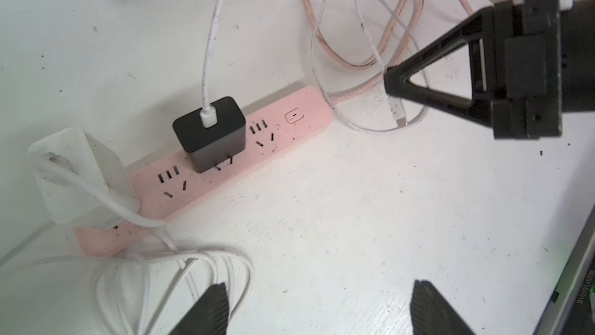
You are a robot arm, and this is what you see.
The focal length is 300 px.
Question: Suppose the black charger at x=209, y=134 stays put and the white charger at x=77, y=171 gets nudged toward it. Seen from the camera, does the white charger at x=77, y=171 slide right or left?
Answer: right

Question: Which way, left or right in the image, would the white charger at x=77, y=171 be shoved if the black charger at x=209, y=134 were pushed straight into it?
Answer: left

